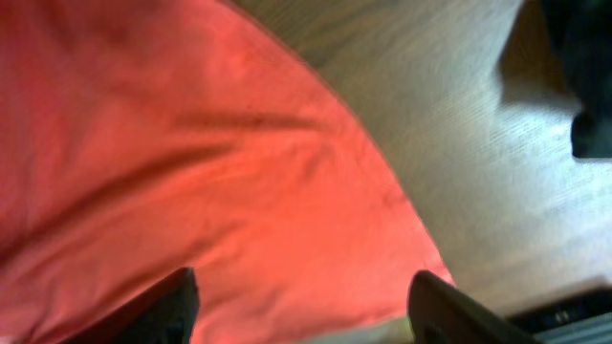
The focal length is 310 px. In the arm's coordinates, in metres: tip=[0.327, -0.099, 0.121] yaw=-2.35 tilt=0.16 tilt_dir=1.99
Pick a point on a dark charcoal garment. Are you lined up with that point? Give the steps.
Dark charcoal garment: at (579, 18)
Where the gripper would land: (315, 119)
Gap right in the picture: about 0.123 m
Gap up in the picture: about 0.063 m
Picture right, in the arm's axes = (cos(yaw), sin(yaw)) = (cos(-2.35), sin(-2.35)) = (-0.703, -0.711)
Picture up, in the arm's axes = (-sin(yaw), cos(yaw)) = (0.711, -0.703)
Move = gap right * picture right + gap up * picture up = 0.123 * (-0.703, -0.711) + 0.063 * (0.711, -0.703) = (-0.042, -0.132) m
New position = tip + move = (0.327, -0.099) + (-0.042, -0.132) = (0.285, -0.231) m
Length of the move = sqrt((-0.042)^2 + (-0.132)^2) = 0.139 m
Lined up (within 0.02 m)? 0.139 >= 0.02, so no
